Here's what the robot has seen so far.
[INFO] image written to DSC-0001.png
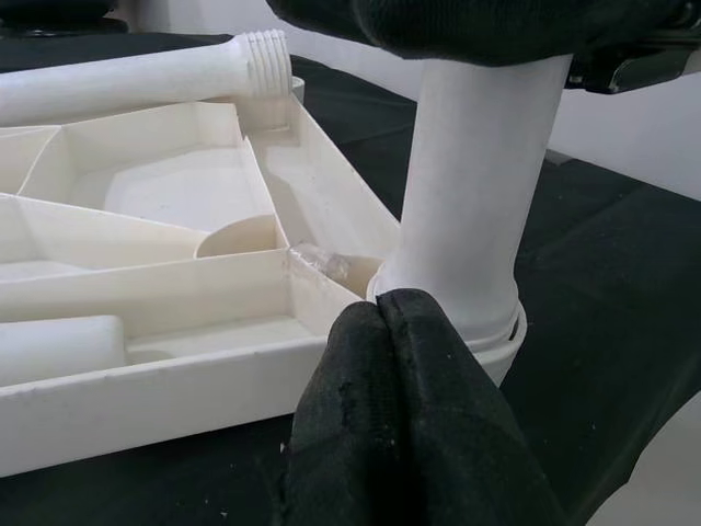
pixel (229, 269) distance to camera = 182 mm.
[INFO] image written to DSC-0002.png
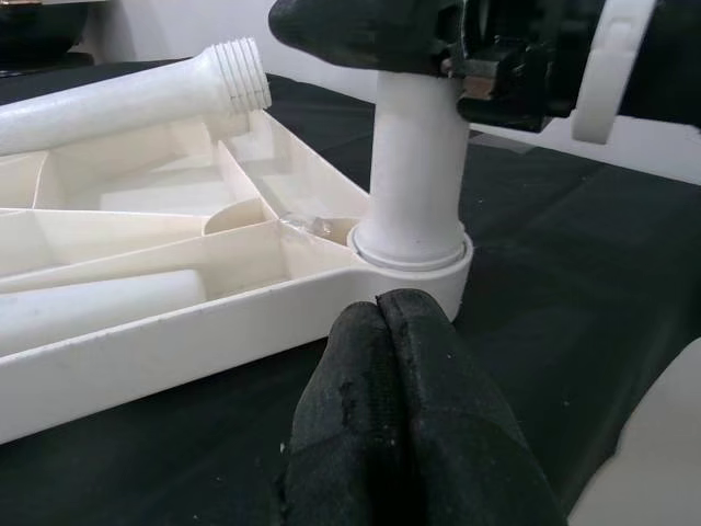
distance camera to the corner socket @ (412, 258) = 203 mm.
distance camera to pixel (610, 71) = 125 mm.
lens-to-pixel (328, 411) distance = 64 mm.
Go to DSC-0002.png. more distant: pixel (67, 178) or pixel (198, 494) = Pixel (67, 178).
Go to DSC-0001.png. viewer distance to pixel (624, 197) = 348 mm.
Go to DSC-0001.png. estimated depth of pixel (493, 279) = 142 mm.
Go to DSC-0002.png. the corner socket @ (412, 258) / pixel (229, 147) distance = 252 mm.
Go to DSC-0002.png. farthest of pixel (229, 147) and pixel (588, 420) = Pixel (229, 147).
